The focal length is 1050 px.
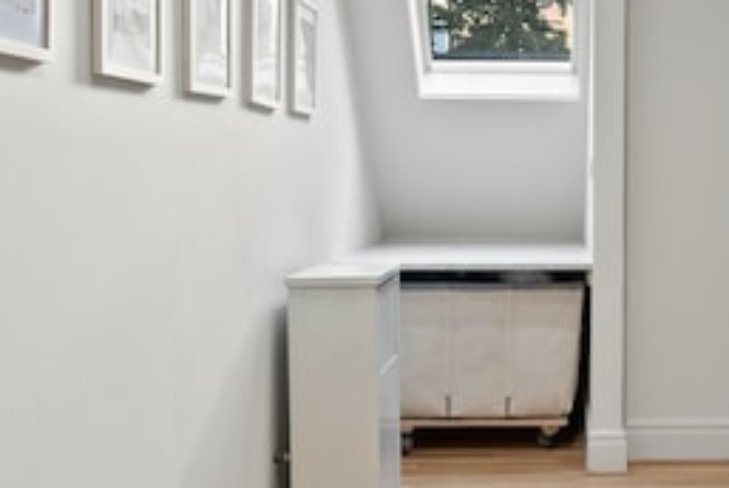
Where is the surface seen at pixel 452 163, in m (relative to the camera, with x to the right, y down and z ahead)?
(0.43, -0.39, 5.05)

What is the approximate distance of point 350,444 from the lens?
3.21 meters

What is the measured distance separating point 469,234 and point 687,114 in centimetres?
166

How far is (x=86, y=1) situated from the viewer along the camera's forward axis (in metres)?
2.07

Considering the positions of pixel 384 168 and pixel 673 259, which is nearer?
pixel 673 259

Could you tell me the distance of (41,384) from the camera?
1904 millimetres

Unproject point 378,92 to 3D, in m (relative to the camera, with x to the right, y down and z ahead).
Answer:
(0.07, -0.69, 4.82)

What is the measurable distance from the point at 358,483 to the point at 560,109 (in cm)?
222

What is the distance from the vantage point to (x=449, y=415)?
4.34 metres

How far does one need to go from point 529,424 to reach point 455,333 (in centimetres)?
49

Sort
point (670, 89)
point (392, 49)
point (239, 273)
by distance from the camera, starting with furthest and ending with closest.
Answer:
point (392, 49)
point (670, 89)
point (239, 273)

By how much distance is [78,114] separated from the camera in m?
2.02

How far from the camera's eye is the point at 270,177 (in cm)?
334

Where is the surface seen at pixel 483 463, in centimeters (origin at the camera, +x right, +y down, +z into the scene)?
(48, 87, 420)

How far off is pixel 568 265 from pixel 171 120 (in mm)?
2128

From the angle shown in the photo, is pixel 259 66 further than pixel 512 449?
No

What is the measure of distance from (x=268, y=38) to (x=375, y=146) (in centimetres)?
184

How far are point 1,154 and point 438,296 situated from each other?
8.88 ft

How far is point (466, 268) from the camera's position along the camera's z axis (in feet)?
13.9

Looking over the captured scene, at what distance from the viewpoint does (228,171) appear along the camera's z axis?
291 centimetres

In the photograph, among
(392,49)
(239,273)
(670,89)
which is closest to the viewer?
(239,273)

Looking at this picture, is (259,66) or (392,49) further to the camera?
(392,49)

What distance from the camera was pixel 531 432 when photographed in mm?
4530
